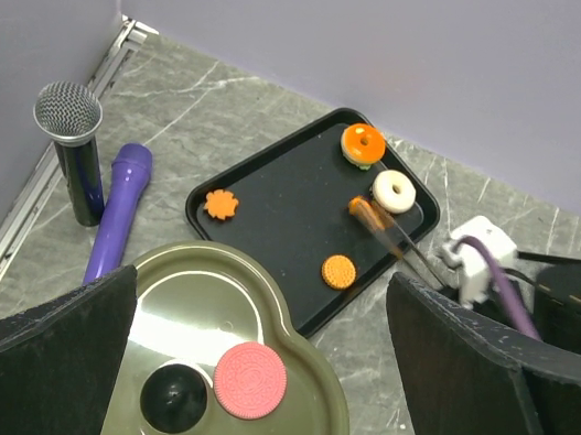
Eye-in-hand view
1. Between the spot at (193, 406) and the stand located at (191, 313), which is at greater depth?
the stand located at (191, 313)
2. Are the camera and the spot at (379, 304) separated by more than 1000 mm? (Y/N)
N
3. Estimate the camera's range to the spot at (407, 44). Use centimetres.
60.9 cm
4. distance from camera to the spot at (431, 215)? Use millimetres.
683 mm
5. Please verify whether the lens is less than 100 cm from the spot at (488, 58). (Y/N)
Y
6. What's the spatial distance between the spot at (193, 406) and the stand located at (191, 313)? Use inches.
3.8 in
